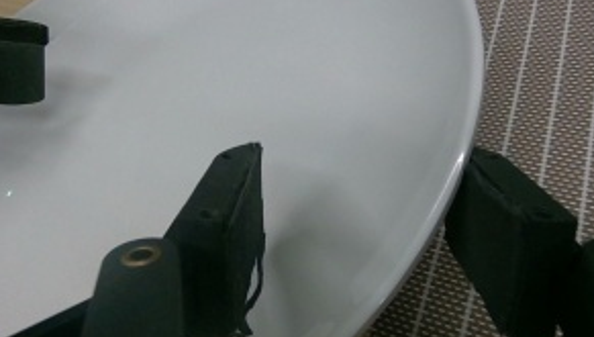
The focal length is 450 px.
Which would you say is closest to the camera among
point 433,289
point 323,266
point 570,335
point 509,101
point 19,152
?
point 570,335

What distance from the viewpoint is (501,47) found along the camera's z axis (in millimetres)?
169

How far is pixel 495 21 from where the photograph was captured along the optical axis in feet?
0.578

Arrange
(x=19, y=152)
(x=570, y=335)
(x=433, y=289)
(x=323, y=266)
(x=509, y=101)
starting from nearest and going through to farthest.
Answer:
(x=570, y=335)
(x=323, y=266)
(x=433, y=289)
(x=509, y=101)
(x=19, y=152)

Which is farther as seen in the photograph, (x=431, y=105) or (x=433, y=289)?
(x=433, y=289)

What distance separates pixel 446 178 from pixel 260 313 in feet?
0.148

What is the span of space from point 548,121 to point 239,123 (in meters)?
0.106

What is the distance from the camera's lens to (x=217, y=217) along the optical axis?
6.9 cm

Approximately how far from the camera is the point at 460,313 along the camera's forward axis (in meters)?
0.129

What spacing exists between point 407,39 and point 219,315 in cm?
7.7

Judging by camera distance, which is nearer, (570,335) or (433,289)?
(570,335)

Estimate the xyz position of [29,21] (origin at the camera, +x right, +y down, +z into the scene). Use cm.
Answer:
(-12.2, -6.7, 20.4)

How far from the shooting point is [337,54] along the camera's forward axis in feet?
0.425

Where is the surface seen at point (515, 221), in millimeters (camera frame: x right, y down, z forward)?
(35, 8, 69)

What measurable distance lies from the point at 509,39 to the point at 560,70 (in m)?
0.023

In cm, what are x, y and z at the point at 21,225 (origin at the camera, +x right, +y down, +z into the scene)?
(-9.9, 2.0, 16.5)

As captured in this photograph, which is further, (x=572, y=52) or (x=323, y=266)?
(x=572, y=52)

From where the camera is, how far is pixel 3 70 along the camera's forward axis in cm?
16.8

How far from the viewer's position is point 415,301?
0.439 ft

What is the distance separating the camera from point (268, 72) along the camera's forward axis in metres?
0.151

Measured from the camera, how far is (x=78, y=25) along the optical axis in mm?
191

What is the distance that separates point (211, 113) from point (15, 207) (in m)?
0.082
